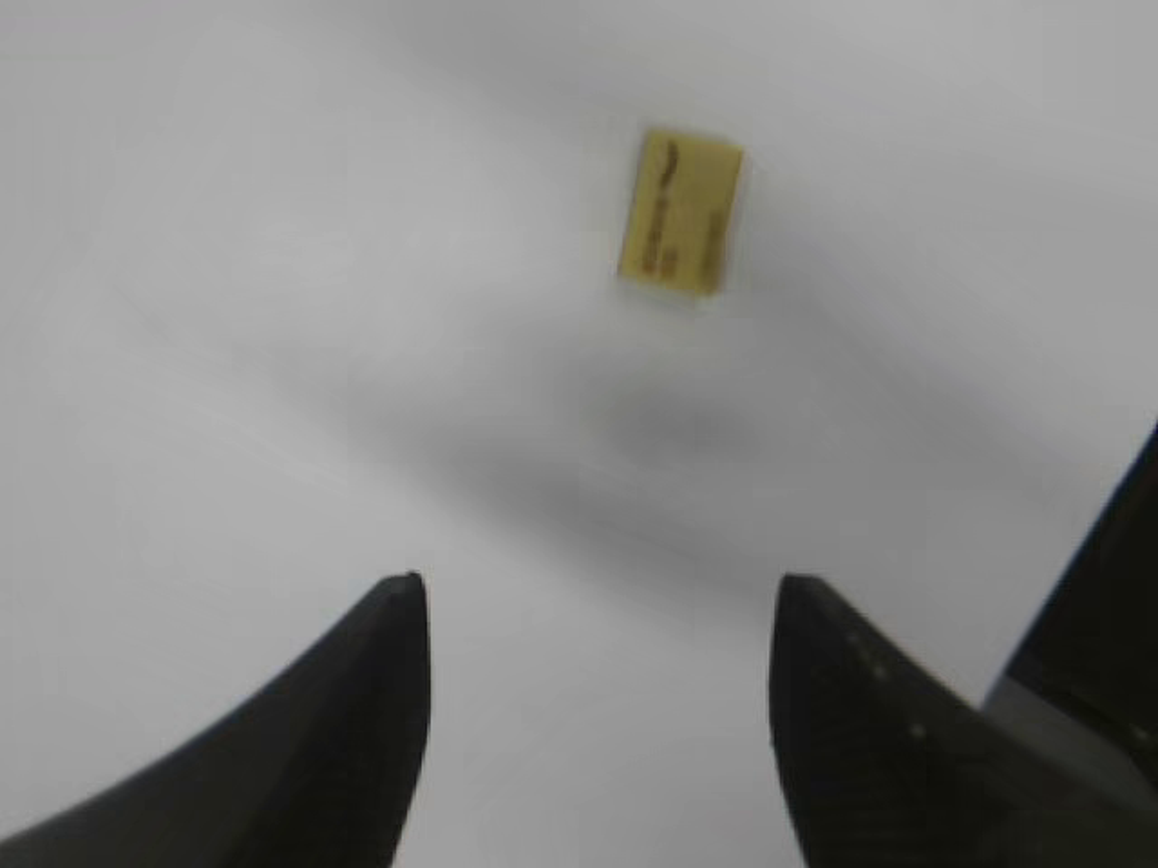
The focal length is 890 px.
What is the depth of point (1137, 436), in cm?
20.3
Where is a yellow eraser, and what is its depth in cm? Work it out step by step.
Pixel: (690, 172)
Edges: (667, 286), (697, 135)
Span in the image = sqrt((697 - 667)**2 + (286 - 135)**2) = 154 px
True span ~ 3.1 cm
Distance = focal length * true span / span in the image = 890 * 3.1 / 154 = 17.9 cm
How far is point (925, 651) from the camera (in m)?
0.211
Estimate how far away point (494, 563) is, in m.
0.208
